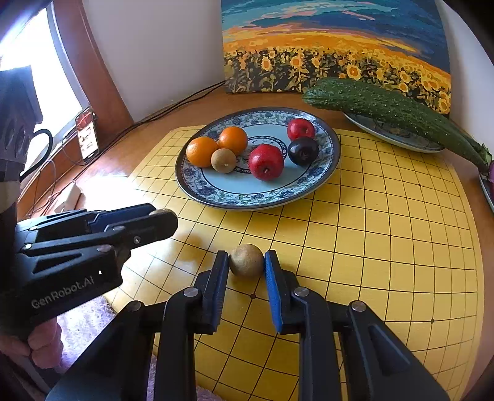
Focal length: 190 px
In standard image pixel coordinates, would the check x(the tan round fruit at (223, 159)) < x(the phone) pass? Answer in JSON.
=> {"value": "no"}
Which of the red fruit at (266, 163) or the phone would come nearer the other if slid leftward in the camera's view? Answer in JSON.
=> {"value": "the red fruit"}
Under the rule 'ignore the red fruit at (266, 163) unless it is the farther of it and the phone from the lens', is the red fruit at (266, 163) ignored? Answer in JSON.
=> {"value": "yes"}
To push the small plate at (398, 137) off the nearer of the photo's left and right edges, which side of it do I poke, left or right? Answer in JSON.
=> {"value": "left"}
